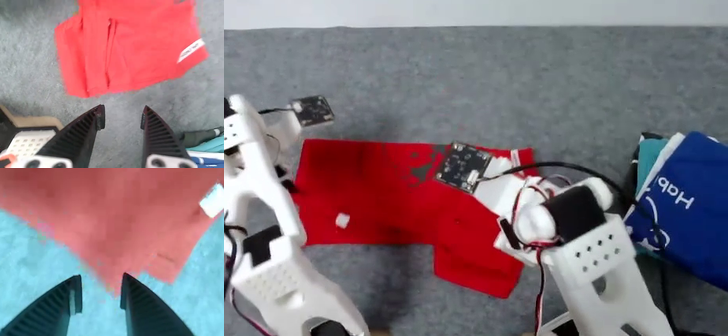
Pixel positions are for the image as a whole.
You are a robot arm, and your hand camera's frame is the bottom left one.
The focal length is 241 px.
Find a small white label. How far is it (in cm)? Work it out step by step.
Position in the image: (215, 200)
Opposite edges: (207, 193), (223, 208)
Size in pixels = √((223 − 207)² + (208 − 193)²) = 22 px
True size ≈ 1.6 cm
Distance = focal length × true size / size in pixels = 241 × 1.6 / 22 = 17.5 cm
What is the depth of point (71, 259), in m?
0.193
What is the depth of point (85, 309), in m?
0.213
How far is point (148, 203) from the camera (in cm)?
17.2
